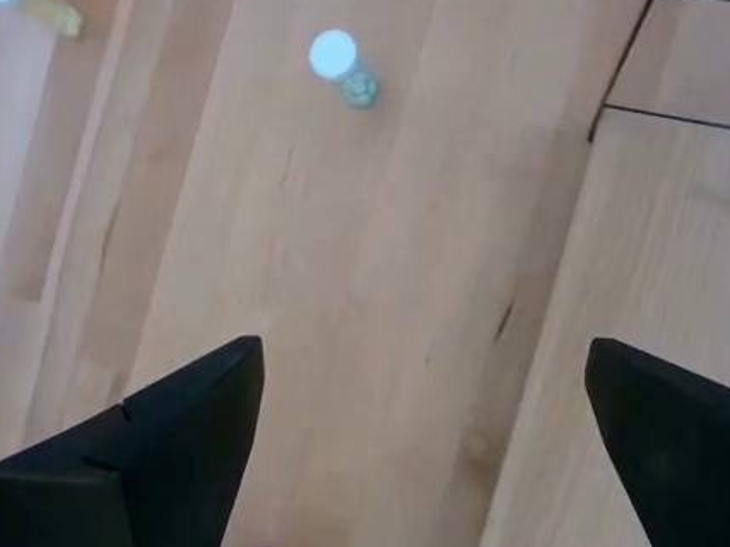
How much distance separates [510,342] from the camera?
335mm

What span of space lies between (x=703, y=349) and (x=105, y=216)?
39.7cm

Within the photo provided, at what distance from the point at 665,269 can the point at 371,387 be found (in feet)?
0.61

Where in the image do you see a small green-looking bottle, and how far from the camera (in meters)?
(335, 58), 0.303 meters

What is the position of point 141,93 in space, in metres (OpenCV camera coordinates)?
(-0.165, -0.133, 0.409)

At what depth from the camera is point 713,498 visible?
2.85 inches

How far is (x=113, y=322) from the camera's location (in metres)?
0.41

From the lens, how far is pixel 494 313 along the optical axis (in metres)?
0.34

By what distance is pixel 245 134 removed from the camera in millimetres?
386

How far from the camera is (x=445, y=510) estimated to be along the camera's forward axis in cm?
34.4

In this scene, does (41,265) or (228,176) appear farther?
(41,265)

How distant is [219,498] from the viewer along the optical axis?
3.46 inches

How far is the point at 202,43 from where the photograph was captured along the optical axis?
396 mm

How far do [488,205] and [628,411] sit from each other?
26.0cm

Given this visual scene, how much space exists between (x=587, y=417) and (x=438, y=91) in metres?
0.21

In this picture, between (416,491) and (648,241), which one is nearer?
(648,241)

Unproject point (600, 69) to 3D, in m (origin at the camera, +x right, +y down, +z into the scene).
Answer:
(0.140, -0.121, 0.325)

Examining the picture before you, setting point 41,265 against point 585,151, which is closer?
point 585,151
